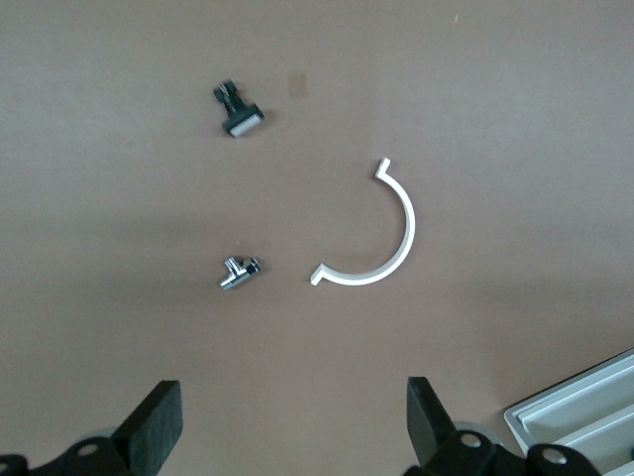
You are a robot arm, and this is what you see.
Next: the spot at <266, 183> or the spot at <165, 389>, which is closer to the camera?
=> spot at <165, 389>
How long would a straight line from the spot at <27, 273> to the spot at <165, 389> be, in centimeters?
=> 54.3
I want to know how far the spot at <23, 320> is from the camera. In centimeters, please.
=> 55.8
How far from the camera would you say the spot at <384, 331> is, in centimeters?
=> 56.0
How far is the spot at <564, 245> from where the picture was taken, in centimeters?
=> 53.3
